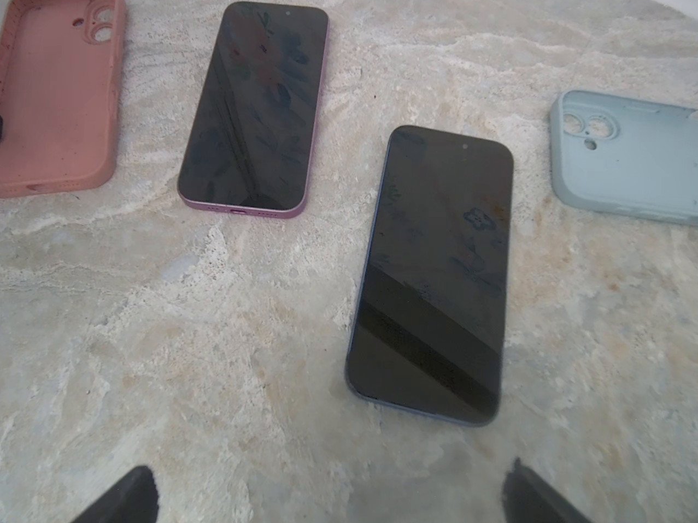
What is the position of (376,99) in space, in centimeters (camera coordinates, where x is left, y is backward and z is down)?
(-1.6, -24.1, -9.6)

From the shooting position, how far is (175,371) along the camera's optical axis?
167mm

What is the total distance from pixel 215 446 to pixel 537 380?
152 millimetres

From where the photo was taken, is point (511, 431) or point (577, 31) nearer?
point (511, 431)

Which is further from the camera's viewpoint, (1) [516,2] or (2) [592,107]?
(1) [516,2]

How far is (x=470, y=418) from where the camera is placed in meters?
0.162

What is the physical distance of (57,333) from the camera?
0.554ft

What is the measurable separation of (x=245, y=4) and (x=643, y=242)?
0.282 m

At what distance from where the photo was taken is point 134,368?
0.544ft

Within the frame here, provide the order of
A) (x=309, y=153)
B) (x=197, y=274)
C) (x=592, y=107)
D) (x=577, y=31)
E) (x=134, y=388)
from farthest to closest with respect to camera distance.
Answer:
(x=577, y=31) → (x=592, y=107) → (x=309, y=153) → (x=197, y=274) → (x=134, y=388)

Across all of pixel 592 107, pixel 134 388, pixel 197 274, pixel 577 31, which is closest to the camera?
pixel 134 388

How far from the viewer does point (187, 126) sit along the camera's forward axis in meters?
0.223

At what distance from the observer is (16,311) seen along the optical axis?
17.2cm

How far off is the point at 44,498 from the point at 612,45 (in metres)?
0.410

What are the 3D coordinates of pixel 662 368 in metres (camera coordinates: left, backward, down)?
(-0.152, -0.185, 0.050)

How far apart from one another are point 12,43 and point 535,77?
1.135 feet

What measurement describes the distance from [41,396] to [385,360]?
15.7cm

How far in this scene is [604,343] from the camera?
0.188 m

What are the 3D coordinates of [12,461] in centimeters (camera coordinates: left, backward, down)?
(14.5, -14.7, 8.1)

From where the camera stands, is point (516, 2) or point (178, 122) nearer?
point (178, 122)

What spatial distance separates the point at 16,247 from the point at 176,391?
0.380ft

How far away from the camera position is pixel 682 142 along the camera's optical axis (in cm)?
23.8

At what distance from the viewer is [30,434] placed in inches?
5.97
